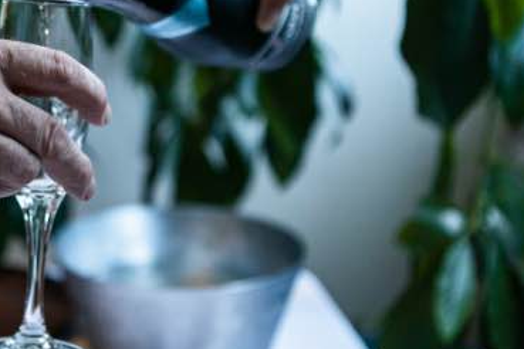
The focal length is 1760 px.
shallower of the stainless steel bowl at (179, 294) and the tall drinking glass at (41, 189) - the tall drinking glass
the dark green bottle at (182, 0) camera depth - 125 cm
